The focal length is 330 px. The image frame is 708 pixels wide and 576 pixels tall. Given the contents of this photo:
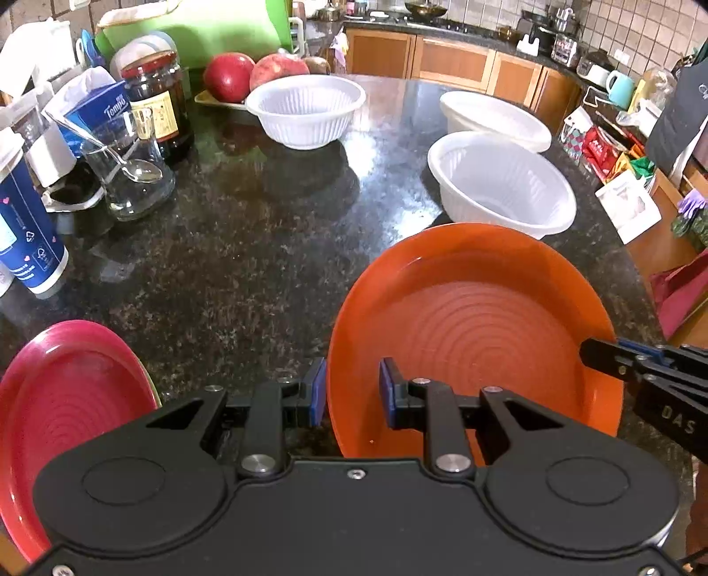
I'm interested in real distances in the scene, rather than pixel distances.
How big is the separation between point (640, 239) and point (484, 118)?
4.679 feet

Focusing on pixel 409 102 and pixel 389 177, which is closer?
pixel 389 177

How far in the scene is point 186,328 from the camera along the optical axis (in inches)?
8.20

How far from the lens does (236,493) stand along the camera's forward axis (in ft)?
0.166

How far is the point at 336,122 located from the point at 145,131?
0.195 m

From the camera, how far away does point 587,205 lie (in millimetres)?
335

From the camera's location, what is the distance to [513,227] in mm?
205

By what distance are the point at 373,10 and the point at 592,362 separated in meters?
3.038

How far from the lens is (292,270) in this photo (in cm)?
24.3

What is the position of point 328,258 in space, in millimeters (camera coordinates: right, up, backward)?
(-23, 24, -252)

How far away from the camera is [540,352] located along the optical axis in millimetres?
181

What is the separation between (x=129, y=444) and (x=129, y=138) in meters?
0.303

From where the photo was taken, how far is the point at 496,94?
212.9cm

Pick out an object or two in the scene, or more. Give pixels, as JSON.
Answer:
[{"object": "red plate", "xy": [57, 407]}]

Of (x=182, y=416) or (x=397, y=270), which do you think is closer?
(x=182, y=416)

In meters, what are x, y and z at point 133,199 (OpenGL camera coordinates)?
(-0.223, 0.090, -0.261)

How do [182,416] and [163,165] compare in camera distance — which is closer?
[182,416]

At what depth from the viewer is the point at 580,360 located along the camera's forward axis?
0.583ft
